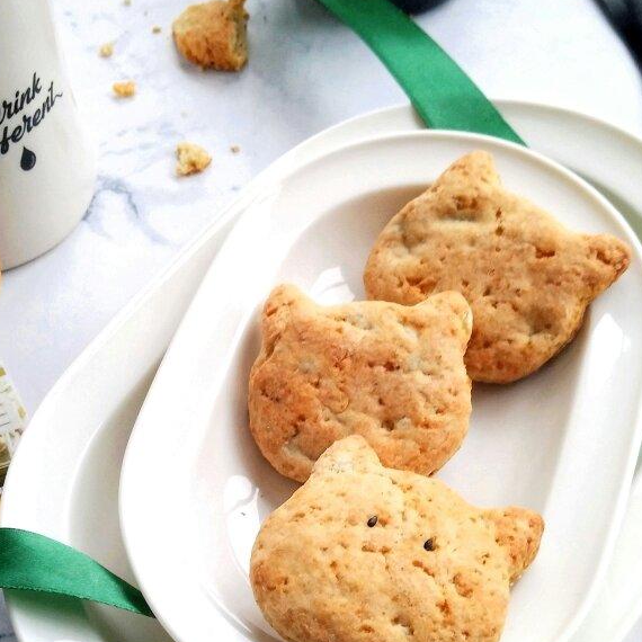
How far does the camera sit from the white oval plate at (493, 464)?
I'd estimate 45.3 cm.
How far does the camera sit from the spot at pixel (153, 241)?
I'd estimate 52.6 cm.
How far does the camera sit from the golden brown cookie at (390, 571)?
I'd estimate 40.1 cm.
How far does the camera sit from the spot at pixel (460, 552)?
I'd estimate 40.7 cm.
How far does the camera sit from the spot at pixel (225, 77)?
I'd estimate 56.8 cm.
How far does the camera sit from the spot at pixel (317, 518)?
I'd estimate 40.9 cm.
